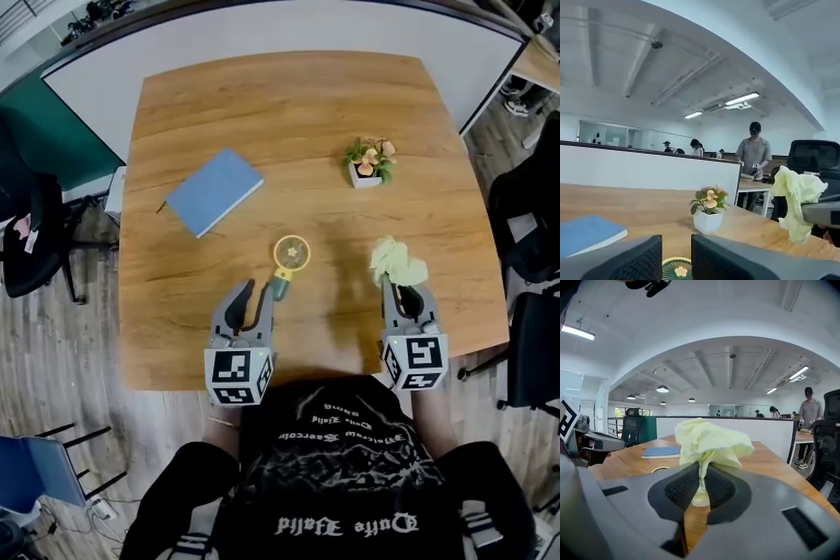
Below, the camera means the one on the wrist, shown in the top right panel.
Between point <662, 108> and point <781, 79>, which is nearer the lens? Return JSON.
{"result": "point <781, 79>"}

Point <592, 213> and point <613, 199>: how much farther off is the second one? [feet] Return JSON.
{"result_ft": 0.6}

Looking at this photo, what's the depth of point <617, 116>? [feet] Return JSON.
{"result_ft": 15.7}

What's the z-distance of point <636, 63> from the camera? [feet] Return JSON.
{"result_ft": 12.6}

